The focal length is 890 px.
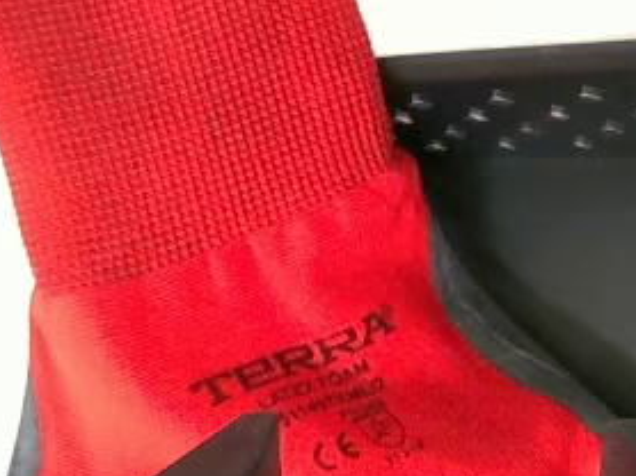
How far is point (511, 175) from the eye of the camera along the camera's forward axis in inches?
8.70

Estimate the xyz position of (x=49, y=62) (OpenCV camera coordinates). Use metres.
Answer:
(-0.050, -0.032, 0.170)

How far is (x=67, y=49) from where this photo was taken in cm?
17.0

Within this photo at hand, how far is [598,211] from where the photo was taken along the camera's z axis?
8.34 inches

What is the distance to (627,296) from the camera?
0.21m

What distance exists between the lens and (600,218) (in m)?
0.21

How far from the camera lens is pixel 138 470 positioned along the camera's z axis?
0.17 metres

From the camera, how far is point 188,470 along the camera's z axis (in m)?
0.09

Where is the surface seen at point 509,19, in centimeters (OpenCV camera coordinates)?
(5.2, -5.9, 24.2)

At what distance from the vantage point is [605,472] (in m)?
0.10

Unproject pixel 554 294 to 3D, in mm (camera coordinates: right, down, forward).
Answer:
(59, 14, 216)

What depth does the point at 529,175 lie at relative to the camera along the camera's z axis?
0.719 ft
